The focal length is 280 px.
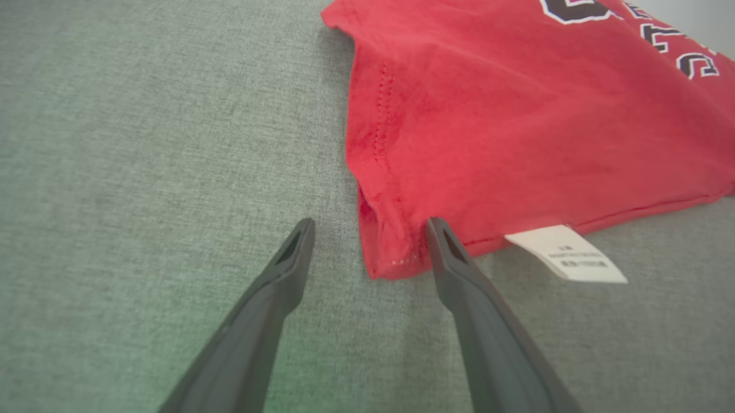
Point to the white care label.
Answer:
(565, 255)

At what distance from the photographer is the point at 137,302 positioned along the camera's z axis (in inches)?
3.41

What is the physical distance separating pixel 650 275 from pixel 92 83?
0.846ft

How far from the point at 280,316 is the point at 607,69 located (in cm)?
23.2

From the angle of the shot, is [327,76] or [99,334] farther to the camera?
[327,76]

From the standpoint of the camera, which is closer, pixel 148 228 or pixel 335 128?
pixel 148 228

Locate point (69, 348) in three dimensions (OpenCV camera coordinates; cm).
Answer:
(-9.0, 3.9, 7.9)

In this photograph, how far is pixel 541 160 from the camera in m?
0.137

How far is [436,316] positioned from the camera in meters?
0.097

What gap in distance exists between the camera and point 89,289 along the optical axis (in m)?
0.085

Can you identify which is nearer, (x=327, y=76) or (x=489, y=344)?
(x=489, y=344)

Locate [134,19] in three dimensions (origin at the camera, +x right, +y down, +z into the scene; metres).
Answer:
(-0.122, -0.105, 0.137)

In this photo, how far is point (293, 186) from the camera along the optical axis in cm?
10.9

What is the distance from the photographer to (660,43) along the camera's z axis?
18.8 centimetres

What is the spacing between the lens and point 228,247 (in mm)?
97

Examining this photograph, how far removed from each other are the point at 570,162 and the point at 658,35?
163 millimetres

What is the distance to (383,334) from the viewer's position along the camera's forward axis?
9.3 centimetres

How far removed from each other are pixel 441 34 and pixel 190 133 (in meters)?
0.145
